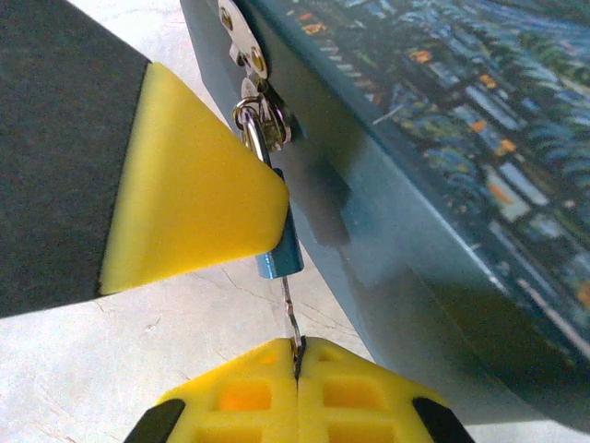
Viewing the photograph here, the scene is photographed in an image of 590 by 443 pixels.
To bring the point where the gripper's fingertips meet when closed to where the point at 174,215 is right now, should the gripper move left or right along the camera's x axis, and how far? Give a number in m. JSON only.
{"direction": "left", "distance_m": 0.019}

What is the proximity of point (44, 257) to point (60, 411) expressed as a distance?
0.20 metres

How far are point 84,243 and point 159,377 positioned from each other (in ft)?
0.51

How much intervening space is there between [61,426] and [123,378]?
0.04 meters

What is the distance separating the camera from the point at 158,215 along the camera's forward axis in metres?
0.05

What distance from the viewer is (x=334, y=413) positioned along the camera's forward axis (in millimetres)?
60

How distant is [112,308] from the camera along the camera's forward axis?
0.20 metres

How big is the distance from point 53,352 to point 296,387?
0.665 feet

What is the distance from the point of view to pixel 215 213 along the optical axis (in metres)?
0.06

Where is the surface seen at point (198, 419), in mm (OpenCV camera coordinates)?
(-15, 32, 59)

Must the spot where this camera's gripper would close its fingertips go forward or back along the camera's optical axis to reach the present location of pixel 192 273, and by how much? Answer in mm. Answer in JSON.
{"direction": "forward", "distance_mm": 97}

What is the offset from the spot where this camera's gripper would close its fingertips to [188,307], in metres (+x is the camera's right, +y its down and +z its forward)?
(-0.054, 0.008, 0.092)

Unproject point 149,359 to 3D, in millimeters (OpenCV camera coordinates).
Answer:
(-72, 69, 183)

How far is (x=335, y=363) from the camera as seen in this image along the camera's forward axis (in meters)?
0.08

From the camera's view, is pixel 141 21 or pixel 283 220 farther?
pixel 141 21

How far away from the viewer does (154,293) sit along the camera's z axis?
0.639 feet

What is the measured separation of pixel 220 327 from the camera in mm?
174

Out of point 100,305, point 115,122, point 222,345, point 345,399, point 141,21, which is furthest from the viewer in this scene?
point 141,21

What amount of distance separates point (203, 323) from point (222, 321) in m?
0.01

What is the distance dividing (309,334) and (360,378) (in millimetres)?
89

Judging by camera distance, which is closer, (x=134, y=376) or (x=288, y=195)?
(x=288, y=195)

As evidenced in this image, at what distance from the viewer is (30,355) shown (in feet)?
0.70

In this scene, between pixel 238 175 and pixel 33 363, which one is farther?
pixel 33 363

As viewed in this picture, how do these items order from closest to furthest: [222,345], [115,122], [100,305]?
1. [115,122]
2. [222,345]
3. [100,305]

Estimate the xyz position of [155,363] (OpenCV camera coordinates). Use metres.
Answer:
(-0.068, 0.071, 0.181)

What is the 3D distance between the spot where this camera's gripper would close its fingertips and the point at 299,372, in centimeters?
2.1

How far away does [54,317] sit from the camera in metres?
0.22
